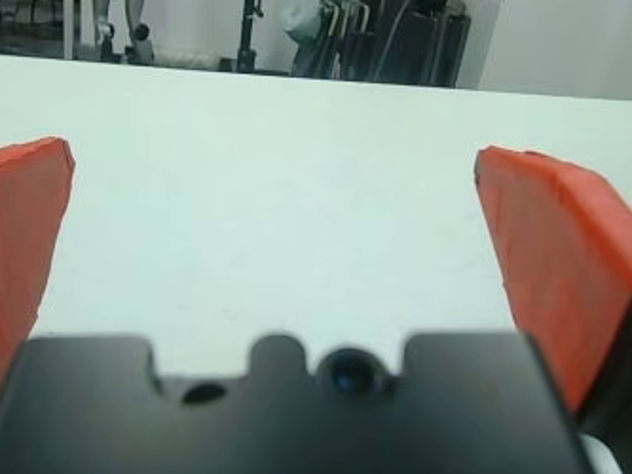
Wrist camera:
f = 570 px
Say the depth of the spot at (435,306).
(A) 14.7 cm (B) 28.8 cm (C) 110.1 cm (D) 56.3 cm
B
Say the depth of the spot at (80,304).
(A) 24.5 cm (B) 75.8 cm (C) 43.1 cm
A
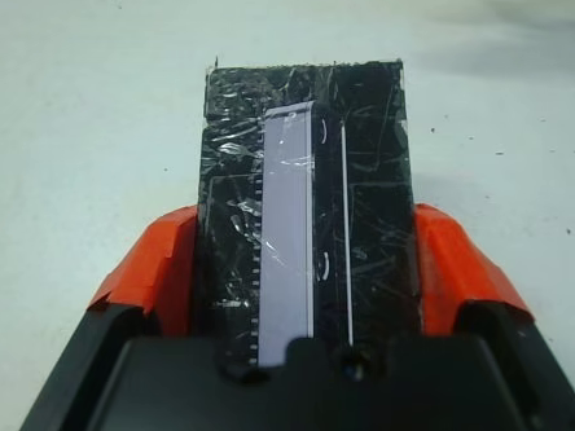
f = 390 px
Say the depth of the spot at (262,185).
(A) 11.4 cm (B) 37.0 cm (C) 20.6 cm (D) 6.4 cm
A
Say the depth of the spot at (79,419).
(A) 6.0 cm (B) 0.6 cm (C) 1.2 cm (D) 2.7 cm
A
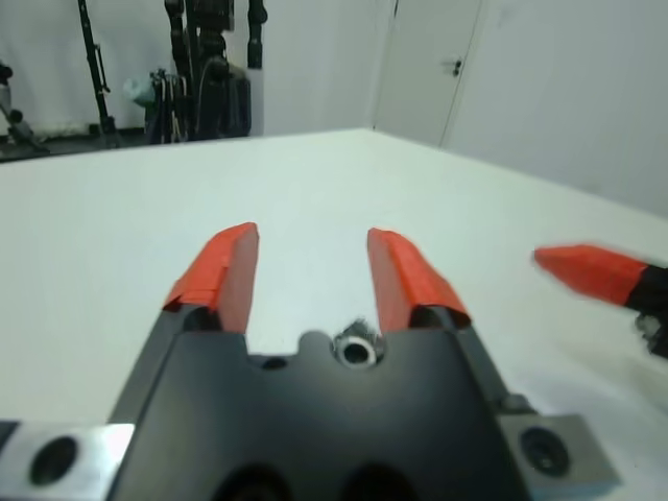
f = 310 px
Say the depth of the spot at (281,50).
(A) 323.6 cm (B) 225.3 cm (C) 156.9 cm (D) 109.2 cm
A
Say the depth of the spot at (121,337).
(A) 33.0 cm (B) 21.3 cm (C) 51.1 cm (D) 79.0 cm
B
